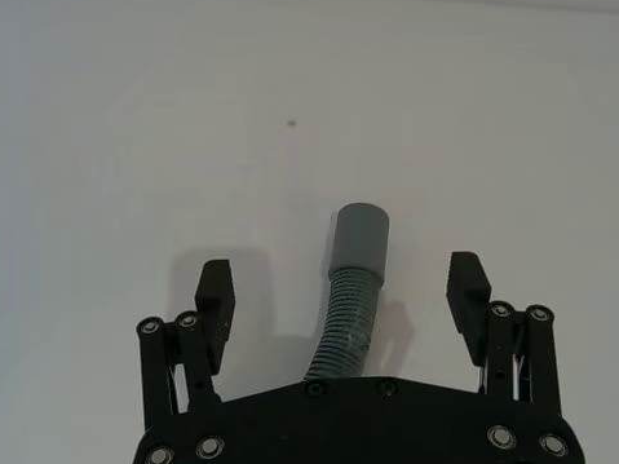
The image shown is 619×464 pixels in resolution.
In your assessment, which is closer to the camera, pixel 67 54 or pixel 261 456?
pixel 261 456

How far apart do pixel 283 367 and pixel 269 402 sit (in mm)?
110

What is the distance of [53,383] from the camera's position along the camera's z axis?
22.8cm

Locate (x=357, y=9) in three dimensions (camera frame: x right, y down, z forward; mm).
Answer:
(36, -166, 369)

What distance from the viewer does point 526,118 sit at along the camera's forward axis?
0.304 m

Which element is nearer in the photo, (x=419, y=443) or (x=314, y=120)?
(x=419, y=443)

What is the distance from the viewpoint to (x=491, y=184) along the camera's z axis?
0.904ft

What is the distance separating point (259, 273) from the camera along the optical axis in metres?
0.252

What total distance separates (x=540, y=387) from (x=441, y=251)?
0.127 meters

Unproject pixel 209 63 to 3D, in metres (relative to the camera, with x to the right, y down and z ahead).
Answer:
(-0.068, -0.114, 0.341)

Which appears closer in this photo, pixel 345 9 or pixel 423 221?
pixel 423 221

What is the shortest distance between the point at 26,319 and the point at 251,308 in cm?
10.8

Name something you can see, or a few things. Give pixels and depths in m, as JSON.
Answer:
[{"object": "smooth cuff", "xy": [361, 237], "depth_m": 0.227}]

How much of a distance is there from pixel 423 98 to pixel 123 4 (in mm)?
245

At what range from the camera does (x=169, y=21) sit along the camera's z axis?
36.9 cm

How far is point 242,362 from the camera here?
22.5 cm

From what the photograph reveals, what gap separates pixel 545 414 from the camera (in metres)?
0.112

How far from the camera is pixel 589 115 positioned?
30.4 centimetres
